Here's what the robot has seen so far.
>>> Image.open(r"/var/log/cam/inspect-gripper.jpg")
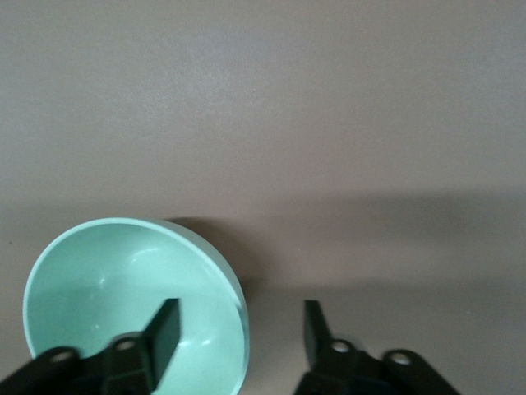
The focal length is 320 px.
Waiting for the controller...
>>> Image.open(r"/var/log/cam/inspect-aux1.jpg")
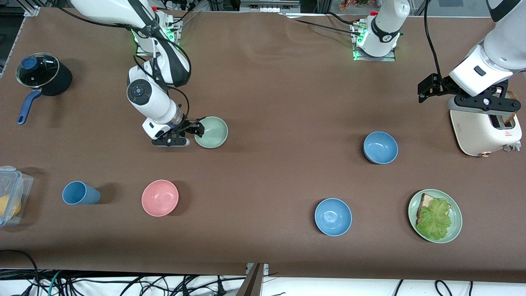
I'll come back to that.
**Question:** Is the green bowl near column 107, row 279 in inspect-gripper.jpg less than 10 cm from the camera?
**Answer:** No

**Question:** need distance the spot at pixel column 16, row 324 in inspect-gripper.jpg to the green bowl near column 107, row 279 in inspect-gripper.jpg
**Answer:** 11.5 cm

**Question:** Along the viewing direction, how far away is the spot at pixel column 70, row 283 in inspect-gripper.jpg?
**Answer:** 19.6 cm

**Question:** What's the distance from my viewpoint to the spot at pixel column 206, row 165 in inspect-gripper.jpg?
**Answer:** 21.2 cm

